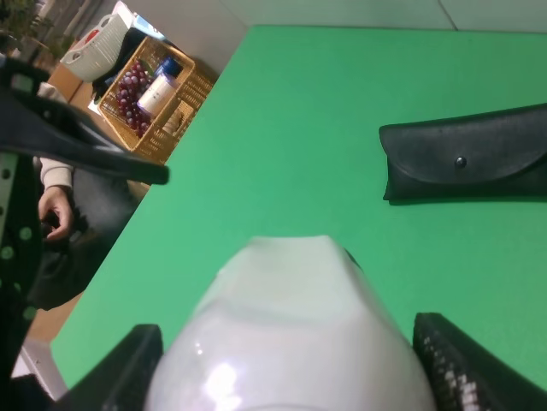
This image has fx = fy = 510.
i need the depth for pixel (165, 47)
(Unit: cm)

177.2cm

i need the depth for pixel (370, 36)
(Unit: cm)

70.4cm

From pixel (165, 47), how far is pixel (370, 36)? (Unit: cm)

121.9cm

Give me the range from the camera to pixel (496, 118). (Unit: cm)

45.0cm

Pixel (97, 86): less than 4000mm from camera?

yes

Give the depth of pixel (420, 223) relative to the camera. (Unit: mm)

499mm

